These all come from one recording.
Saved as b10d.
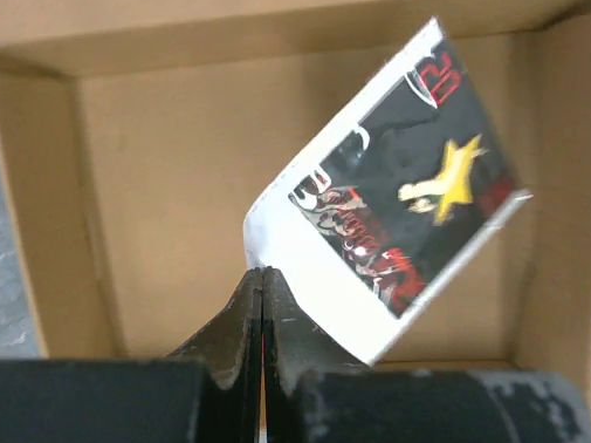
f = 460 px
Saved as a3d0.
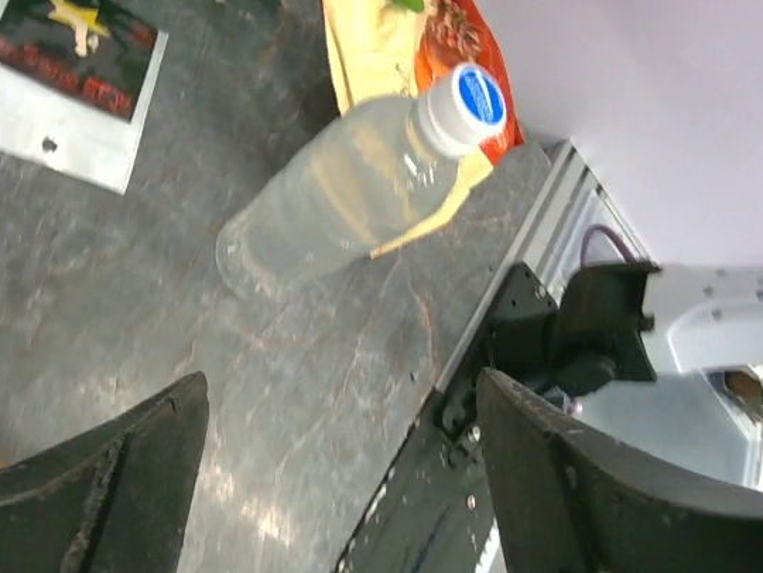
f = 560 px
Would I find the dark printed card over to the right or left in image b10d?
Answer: Right
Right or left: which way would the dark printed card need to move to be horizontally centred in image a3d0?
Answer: Right
